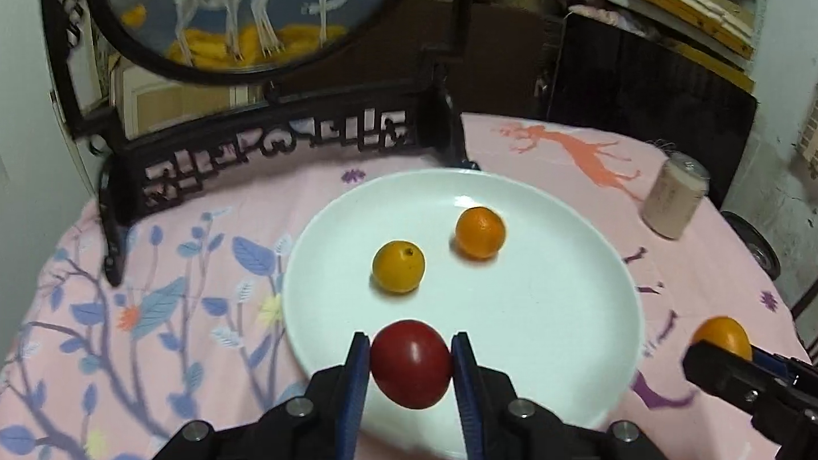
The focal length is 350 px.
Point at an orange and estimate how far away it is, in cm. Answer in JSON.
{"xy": [480, 226], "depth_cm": 26.0}
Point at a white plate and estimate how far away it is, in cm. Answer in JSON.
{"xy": [549, 313], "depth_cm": 24.5}
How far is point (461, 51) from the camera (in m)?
0.326
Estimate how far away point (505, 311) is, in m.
0.246
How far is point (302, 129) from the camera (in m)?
0.322
